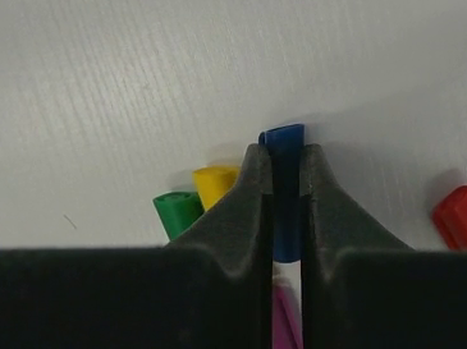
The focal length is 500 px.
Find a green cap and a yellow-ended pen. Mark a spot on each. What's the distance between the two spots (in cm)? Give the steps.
Green cap: pixel (179, 210), depth ≈ 15.2 cm
Yellow-ended pen: pixel (214, 182), depth ≈ 14.9 cm
Offset in the image plane ≈ 1.4 cm
Depth offset = 15.2 - 14.9 = 0.3 cm
Straight-line distance = sqrt(offset in the image plane^2 + depth offset^2) = sqrt(1.4^2 + 0.3^2) = 1.4 cm
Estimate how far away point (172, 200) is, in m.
0.153
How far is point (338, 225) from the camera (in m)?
0.086
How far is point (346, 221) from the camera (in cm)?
8.9
